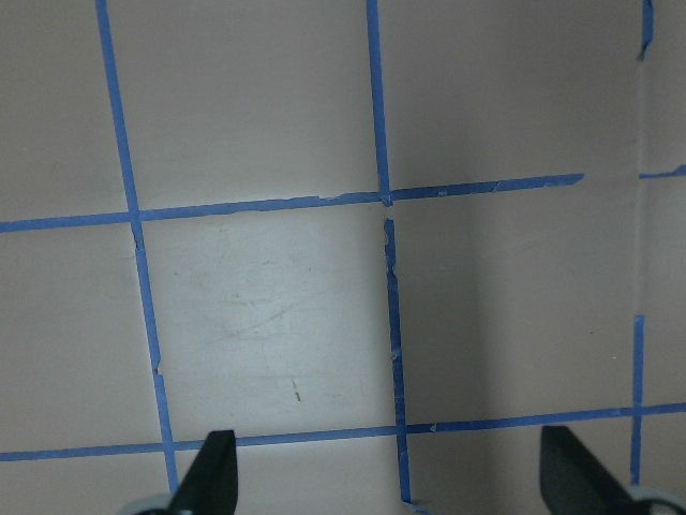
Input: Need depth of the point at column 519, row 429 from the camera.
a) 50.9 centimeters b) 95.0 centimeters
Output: a
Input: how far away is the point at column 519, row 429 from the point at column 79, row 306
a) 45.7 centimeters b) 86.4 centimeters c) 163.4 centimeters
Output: a
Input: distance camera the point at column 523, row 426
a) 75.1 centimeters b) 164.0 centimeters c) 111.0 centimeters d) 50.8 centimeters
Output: d
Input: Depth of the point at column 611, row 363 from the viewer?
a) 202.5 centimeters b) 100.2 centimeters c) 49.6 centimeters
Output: c
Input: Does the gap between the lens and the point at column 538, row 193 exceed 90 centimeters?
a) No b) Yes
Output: a
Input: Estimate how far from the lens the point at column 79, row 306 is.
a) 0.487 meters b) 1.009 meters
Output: a
